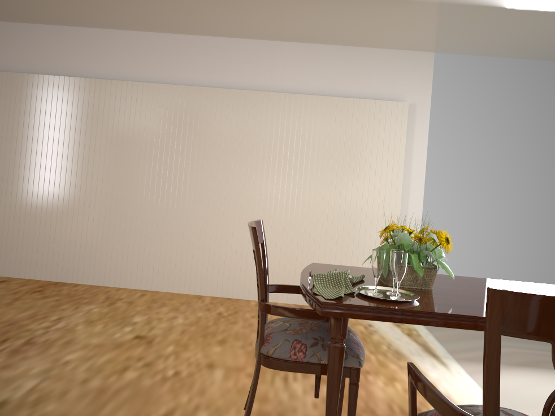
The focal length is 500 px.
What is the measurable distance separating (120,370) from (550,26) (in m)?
3.79

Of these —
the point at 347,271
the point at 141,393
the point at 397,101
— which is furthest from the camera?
the point at 397,101

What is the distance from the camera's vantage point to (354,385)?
1.69 meters

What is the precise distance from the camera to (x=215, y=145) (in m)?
4.65

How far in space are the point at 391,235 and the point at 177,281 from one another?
127 inches

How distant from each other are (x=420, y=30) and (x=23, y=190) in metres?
3.88

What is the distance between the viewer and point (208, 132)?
4.64m

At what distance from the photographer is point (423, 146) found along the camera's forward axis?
15.3 ft

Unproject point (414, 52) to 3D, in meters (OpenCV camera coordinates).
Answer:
(1.29, -1.46, 4.61)

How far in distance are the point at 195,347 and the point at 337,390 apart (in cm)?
193

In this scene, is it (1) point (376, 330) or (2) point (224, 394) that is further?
(1) point (376, 330)

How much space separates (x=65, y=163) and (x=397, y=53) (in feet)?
10.8

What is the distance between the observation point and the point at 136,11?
13.5ft

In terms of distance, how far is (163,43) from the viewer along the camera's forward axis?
4693 mm

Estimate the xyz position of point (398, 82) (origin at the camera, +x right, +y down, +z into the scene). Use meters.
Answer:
(1.14, -1.18, 4.63)

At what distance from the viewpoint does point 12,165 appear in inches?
186

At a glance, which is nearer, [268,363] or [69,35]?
[268,363]

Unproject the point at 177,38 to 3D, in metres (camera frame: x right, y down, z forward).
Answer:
(-0.96, -1.63, 4.68)

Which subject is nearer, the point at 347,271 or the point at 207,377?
the point at 347,271

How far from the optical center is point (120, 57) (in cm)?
471

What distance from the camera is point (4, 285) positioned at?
4454mm

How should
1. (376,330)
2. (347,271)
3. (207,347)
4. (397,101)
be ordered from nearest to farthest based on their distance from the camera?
(347,271)
(207,347)
(376,330)
(397,101)

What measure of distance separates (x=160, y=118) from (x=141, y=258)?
1.32 meters
